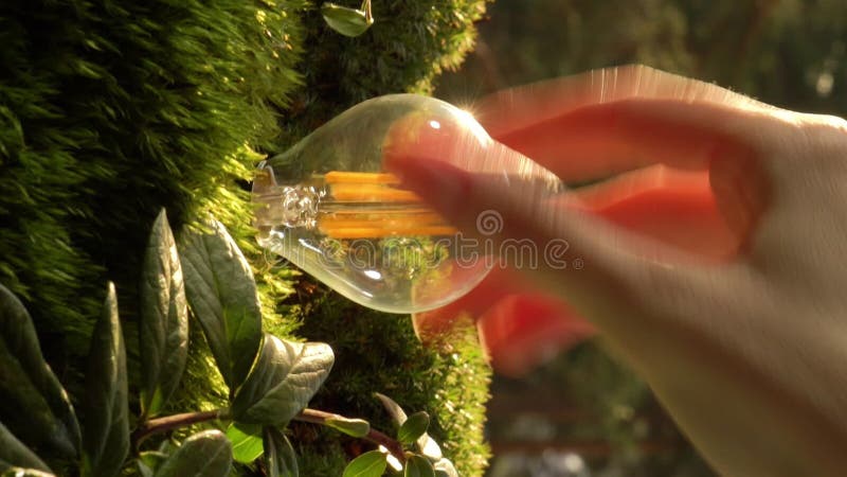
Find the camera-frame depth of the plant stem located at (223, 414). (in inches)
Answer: around 14.8 in
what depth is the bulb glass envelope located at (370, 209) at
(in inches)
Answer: around 17.1 in
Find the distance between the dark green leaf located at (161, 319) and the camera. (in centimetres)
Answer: around 36.1 cm
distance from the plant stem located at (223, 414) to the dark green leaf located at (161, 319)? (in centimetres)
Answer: around 3.2 cm
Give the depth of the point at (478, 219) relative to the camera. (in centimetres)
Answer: around 35.3 cm
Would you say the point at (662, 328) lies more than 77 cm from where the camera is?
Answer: no
